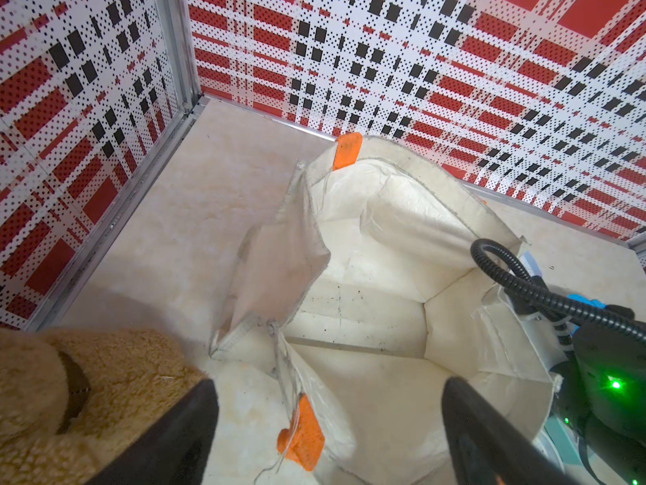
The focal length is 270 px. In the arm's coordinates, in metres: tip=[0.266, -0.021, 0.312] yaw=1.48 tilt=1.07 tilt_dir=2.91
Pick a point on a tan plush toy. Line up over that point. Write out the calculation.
Tan plush toy: pixel (22, 399)
Going straight down, the gripper lands at: (271, 421)
Error right in the picture: about -0.161 m
Error up in the picture: about 0.005 m
Picture right, in the arm's axes = (cos(yaw), sin(yaw)) = (cos(1.48), sin(1.48)) = (0.091, 0.996)
Picture up, in the arm's axes = (-sin(yaw), cos(yaw)) = (-0.996, 0.091)
Move = error right * picture right + error up * picture up = -0.161 * (0.091, 0.996) + 0.005 * (-0.996, 0.091) = (-0.020, -0.160) m
New position = tip + move = (0.266, -0.021) + (-0.020, -0.160) = (0.246, -0.181) m
Length of the move = sqrt((-0.020)^2 + (-0.160)^2) = 0.161 m
Already lined up (within 0.02 m)? 0.161 >= 0.02, so no
